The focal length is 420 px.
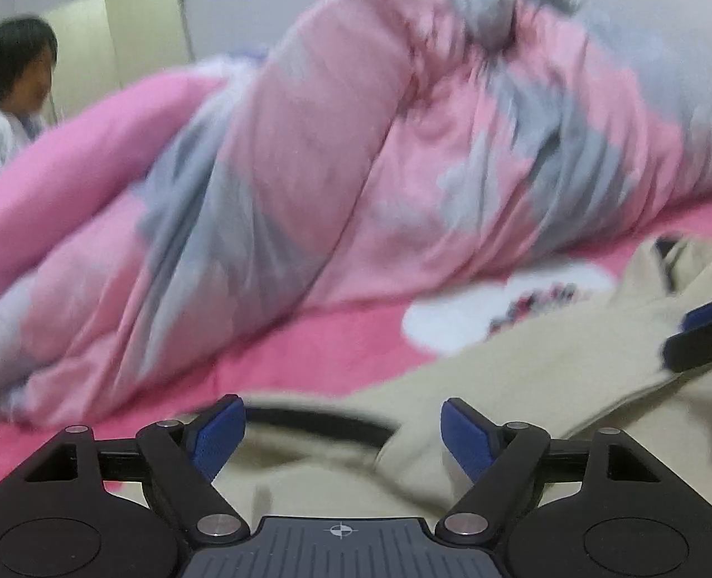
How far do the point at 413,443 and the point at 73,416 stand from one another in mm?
269

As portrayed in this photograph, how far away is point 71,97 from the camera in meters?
1.472

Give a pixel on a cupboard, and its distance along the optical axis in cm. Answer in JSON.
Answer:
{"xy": [141, 40], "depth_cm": 152.7}

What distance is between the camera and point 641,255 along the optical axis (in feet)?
0.829

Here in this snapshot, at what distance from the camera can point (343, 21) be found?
375 mm

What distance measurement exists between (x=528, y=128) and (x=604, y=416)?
288mm

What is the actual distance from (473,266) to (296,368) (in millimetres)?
168

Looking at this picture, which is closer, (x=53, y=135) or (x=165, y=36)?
(x=53, y=135)

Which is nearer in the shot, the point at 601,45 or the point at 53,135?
the point at 53,135

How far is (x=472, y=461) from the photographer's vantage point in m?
0.105

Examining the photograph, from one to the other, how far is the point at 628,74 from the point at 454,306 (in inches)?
15.71

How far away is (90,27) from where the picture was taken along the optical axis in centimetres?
139.2

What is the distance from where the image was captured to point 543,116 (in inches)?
13.87

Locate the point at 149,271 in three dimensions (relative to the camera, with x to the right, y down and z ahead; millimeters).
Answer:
(-149, -14, 277)

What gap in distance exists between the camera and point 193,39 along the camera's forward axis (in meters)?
1.916

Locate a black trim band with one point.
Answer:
[319,419]

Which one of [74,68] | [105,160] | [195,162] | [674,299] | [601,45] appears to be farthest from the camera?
[74,68]

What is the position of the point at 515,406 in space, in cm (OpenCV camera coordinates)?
(7.5, 5.4, 18.0)

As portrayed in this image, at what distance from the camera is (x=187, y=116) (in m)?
0.410
